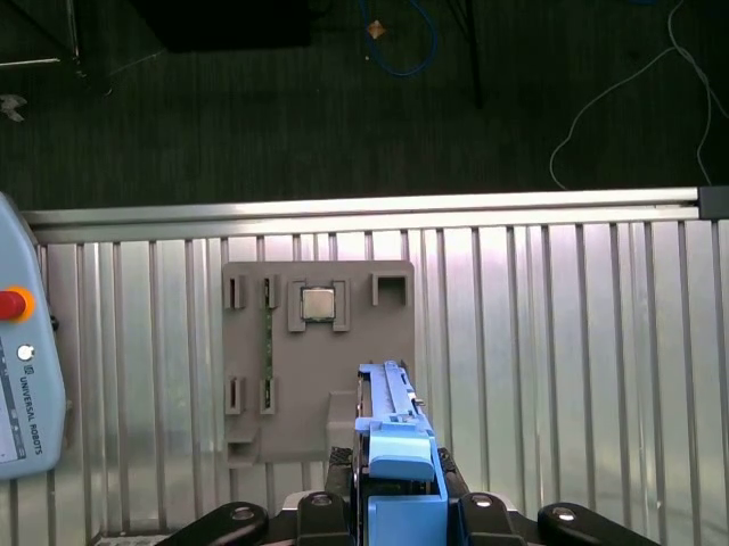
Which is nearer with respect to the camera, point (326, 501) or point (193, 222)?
point (326, 501)

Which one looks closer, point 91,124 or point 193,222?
point 193,222

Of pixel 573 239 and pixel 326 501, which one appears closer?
pixel 326 501

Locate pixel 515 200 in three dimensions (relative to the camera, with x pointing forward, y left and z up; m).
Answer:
(0.503, -0.168, 0.087)

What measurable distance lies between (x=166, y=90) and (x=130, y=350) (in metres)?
1.084

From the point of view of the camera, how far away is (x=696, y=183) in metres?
1.357

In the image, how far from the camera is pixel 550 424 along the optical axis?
50.0 cm

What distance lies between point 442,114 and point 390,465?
1.346 meters

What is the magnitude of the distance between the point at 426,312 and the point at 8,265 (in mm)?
432

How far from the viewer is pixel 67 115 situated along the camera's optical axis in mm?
1298

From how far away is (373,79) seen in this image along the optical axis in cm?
132.7

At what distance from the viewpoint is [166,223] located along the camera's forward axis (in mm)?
499

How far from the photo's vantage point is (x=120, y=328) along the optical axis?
488 mm

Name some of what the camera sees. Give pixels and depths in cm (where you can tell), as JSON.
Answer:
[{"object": "bench", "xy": [571, 342], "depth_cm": 50.2}, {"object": "grey fixture plate", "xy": [319, 342], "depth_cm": 48.4}, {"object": "disk", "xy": [390, 415]}]

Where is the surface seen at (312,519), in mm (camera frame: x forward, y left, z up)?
(98, 11, -53)

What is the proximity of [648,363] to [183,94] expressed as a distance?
4.371 feet

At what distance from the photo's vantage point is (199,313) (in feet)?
1.612

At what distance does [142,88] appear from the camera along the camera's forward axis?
4.286 feet
